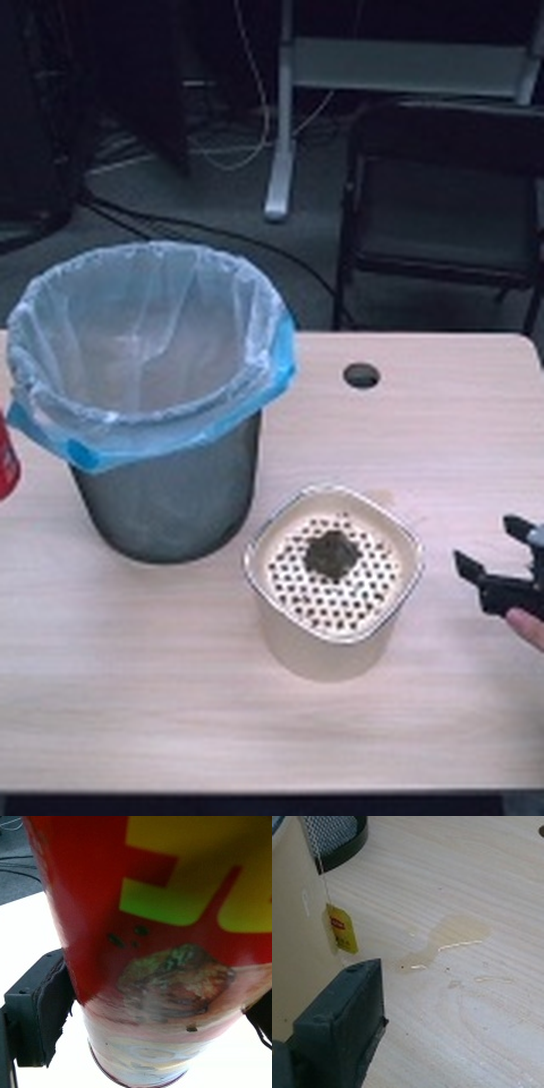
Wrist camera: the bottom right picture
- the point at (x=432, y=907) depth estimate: 28.8 cm
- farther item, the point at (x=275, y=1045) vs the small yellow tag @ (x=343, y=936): The small yellow tag @ (x=343, y=936)
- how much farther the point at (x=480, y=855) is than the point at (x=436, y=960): 9.8 cm
